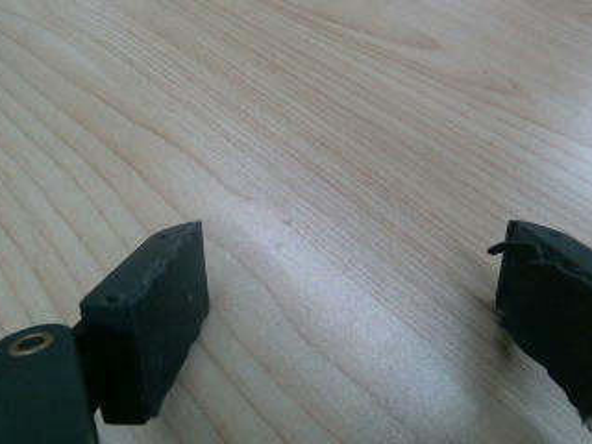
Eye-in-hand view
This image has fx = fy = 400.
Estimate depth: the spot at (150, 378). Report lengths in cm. approximately 6.7 cm
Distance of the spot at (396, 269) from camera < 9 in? yes
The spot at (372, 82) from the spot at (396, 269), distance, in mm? approximately 72 mm
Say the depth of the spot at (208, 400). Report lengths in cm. approximately 9.4 cm
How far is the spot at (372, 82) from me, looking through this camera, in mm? approximately 142 mm
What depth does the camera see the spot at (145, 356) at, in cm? approximately 6.5 cm
